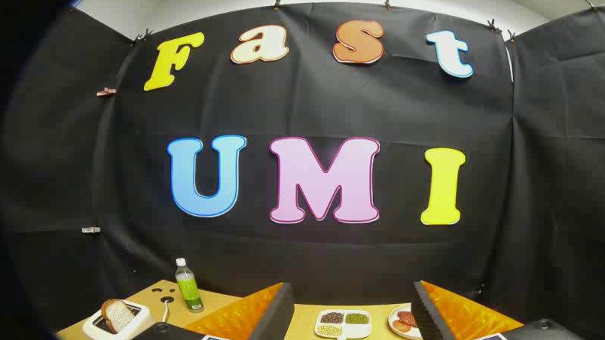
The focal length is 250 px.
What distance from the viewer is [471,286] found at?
0.695 metres

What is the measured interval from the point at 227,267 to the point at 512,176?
1.159m

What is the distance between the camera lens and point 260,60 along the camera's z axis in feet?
2.893

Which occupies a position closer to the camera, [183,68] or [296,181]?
[296,181]

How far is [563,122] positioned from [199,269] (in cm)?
153.1

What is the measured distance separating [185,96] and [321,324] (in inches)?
41.43

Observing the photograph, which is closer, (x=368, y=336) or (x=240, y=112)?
(x=368, y=336)

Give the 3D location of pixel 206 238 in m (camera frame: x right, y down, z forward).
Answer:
(-0.366, 0.275, 0.838)

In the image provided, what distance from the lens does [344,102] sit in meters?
0.817

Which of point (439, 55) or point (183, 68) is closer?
point (439, 55)

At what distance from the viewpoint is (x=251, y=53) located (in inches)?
35.39

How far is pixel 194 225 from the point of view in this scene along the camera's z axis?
0.850 meters

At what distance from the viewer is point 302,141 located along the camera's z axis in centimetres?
81.3

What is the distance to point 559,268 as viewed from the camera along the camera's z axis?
0.422m

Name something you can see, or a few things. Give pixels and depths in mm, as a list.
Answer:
- green-labelled bottle (189, 284): 632 mm
- white divided dish (343, 325): 546 mm

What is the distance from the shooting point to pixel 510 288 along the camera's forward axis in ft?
1.945

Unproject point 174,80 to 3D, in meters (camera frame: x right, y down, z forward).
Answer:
(-0.598, -0.456, 0.936)

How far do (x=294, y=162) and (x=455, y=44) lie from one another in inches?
34.91
